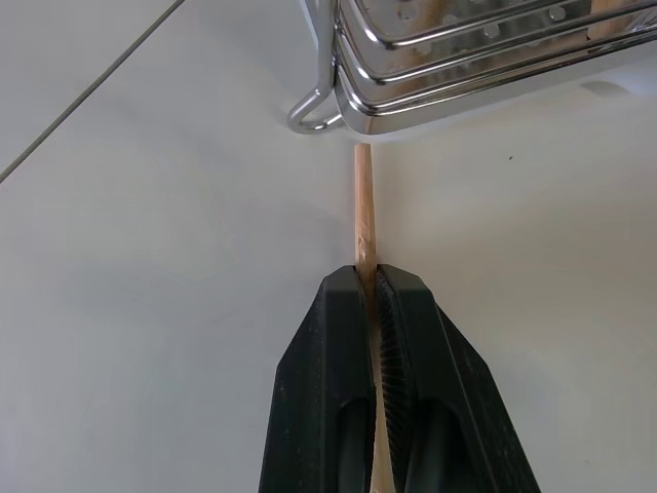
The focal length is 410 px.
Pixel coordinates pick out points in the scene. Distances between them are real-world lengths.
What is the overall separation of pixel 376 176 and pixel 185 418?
80mm

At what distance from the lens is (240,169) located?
11.4 cm

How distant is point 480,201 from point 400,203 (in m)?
0.02

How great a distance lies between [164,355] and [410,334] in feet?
0.22

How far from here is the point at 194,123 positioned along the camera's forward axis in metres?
0.12

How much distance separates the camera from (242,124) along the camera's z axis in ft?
0.38

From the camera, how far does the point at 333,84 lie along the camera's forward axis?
0.11 m

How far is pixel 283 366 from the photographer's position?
2.67 inches

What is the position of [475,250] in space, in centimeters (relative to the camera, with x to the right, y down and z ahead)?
(4.0, 0.0, 10.9)

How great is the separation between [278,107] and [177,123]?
0.099 feet

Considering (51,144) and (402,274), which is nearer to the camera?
(402,274)

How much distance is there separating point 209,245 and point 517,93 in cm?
9.4

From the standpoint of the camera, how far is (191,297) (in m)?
0.11

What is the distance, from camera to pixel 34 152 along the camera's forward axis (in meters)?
0.12

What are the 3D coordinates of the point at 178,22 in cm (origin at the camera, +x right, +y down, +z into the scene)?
(-4.6, -7.0, 12.4)

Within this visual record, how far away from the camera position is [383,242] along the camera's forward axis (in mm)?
108

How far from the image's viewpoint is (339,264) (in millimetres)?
107

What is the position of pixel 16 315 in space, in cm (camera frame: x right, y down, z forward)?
(-8.1, 1.7, 10.6)

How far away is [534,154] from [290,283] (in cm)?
7.6
